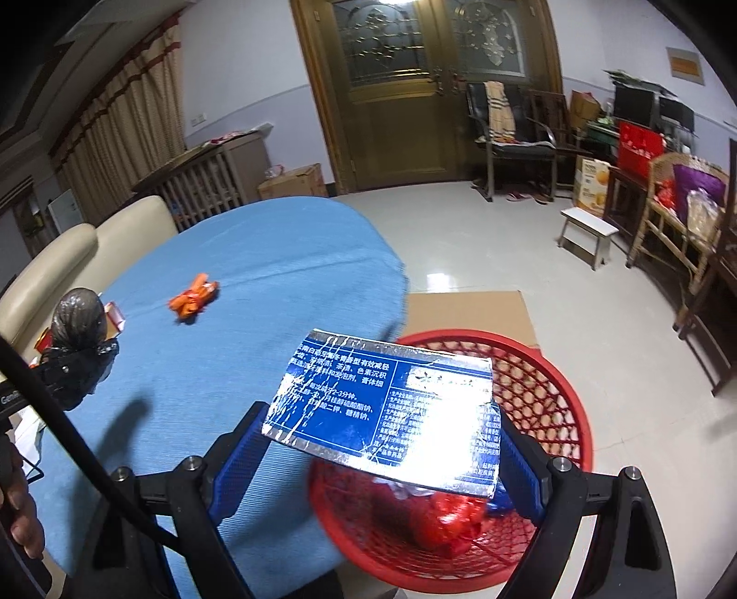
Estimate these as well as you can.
[request] The spot at (297,155) and the spot at (175,215): which of them is farther from the lens? Format: JSON
[reply] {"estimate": "spot at (297,155)"}
[request] nearer the camera? the spot at (535,347) or the spot at (424,218)
Format: JSON
[reply] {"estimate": "spot at (535,347)"}
[request] Let me check the distance from the spot at (600,237) to the spot at (154,238). (in centimetres) A rough figure will do. Format: JSON
[reply] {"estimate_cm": 196}
[request] The spot at (535,347) to the spot at (175,215), how far in centimetres? A rough figure will do. Format: JSON
[reply] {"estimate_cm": 266}
[request] Check: the spot at (154,238) nearer than 200 cm to camera? Format: JSON
[reply] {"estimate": true}
[request] Compare the depth of the spot at (600,237) and the spot at (245,517); which is closer to the camera? Format: JSON
[reply] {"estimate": "spot at (245,517)"}
[request] Give an estimate of the distance between the spot at (297,155) and the spot at (424,218). (in centimetres) A rough figure will do. Format: JSON
[reply] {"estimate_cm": 138}
